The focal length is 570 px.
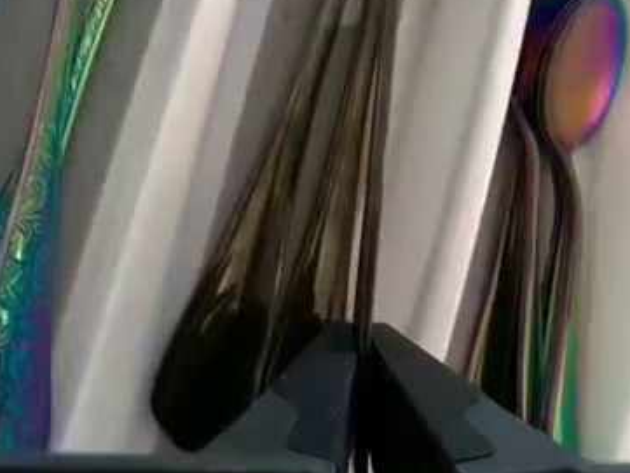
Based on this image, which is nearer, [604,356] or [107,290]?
[107,290]

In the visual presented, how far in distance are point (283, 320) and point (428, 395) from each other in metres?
0.051

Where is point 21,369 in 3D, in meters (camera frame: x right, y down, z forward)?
(-0.052, 0.024, 0.099)

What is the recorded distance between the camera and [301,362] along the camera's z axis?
8.4 centimetres

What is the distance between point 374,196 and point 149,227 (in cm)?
4.8

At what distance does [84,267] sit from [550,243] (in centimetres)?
11.5

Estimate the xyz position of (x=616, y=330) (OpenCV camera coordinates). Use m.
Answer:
(0.081, 0.025, 0.151)

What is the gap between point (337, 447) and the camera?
0.200 feet

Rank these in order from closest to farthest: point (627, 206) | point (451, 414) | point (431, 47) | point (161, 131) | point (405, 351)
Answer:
point (451, 414), point (405, 351), point (161, 131), point (431, 47), point (627, 206)

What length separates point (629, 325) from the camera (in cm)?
15.0

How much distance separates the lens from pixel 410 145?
0.131 meters

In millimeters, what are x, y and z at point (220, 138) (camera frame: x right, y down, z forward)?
(-20, -21, 122)

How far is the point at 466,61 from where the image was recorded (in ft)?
0.425

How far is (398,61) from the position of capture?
0.450ft

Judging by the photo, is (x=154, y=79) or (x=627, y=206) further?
(x=627, y=206)

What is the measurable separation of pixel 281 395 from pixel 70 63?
7.8 cm

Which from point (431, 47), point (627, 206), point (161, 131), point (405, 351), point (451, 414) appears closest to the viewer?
point (451, 414)

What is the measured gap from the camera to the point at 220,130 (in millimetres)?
122

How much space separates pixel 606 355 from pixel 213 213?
0.361 ft

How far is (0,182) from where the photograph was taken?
0.354 ft

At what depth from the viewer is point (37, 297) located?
0.102 metres

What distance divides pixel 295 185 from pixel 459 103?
0.136 ft
